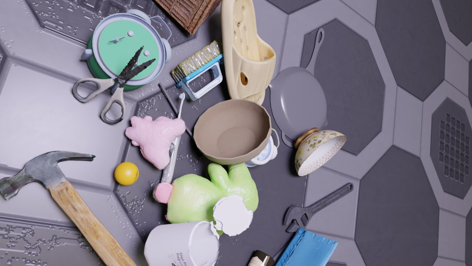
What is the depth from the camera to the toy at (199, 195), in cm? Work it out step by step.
Edges: (153, 197), (258, 197)
Actual size across the view ≈ 19.8 cm
Apparent size = 258 − 153 = 105 px
Focal length ≈ 340 px
Depth = focal length × actual size / apparent size = 340 × 19.8 / 105 = 64.1 cm
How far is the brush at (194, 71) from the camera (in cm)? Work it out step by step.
Edges: (176, 86), (222, 55)
Actual size across the view ≈ 11.3 cm
Apparent size = √((222 − 176)² + (86 − 55)²) = 55 px
Depth = focal length × actual size / apparent size = 340 × 11.3 / 55 = 69.9 cm
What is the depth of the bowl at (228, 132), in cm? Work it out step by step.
Edges: (193, 132), (271, 132)
Actual size across the view ≈ 15.4 cm
Apparent size = 271 − 193 = 78 px
Depth = focal length × actual size / apparent size = 340 × 15.4 / 78 = 67.1 cm
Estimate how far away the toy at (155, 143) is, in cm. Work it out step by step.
Edges: (124, 131), (185, 131)
Actual size across the view ≈ 10.8 cm
Apparent size = 185 − 124 = 61 px
Depth = focal length × actual size / apparent size = 340 × 10.8 / 61 = 60.2 cm
